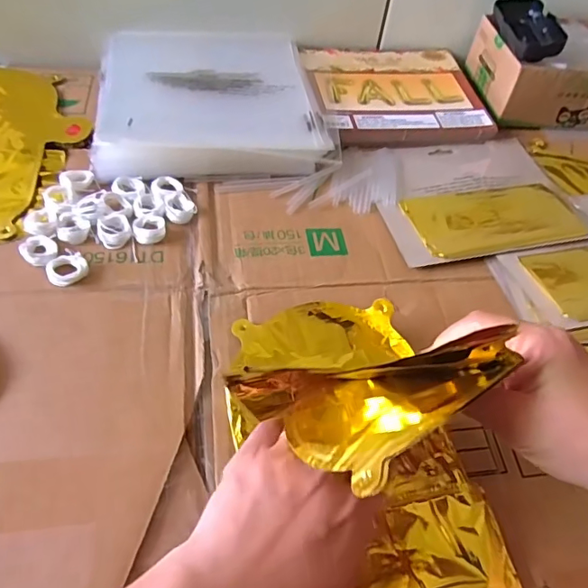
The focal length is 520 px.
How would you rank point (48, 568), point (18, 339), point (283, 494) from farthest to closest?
point (18, 339)
point (48, 568)
point (283, 494)

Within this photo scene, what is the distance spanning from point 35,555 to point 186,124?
37.6 centimetres

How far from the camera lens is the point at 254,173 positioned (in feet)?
1.639

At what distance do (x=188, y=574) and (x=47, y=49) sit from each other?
630mm

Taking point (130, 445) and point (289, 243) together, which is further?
point (289, 243)

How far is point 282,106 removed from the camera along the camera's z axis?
21.11 inches

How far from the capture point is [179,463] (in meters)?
0.333

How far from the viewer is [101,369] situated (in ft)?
1.196

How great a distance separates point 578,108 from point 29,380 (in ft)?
1.999

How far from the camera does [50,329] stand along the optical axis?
0.379m

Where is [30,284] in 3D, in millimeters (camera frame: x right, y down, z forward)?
(-206, -7, 402)

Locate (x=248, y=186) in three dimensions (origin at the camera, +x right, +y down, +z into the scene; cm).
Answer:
(-4.3, -10.3, 49.3)

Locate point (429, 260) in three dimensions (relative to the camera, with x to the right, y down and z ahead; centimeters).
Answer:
(11.7, -2.9, 44.4)

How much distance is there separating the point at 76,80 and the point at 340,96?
0.304m

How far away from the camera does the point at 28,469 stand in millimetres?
321

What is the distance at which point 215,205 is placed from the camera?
1.562 feet

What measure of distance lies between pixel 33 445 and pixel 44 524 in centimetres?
5.0

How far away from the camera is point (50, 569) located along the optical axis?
0.947ft

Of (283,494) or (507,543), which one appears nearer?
(283,494)

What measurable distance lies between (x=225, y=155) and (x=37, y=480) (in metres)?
0.313

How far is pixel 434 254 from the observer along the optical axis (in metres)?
0.448

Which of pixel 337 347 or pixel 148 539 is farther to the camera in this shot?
pixel 337 347

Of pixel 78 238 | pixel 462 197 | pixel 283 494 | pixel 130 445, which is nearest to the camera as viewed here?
pixel 283 494
